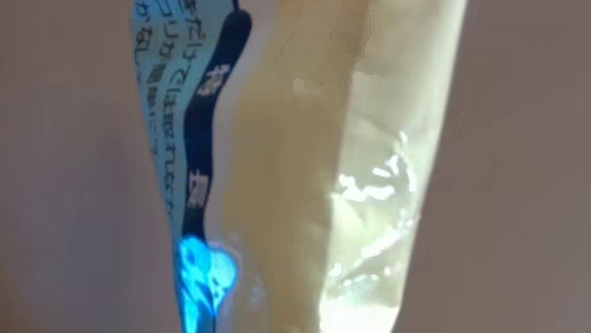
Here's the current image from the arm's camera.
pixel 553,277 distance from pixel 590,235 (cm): 3.1
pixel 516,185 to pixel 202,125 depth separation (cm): 22.1
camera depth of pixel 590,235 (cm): 31.1
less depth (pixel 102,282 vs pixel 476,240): pixel 102,282
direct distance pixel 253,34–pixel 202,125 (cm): 1.5
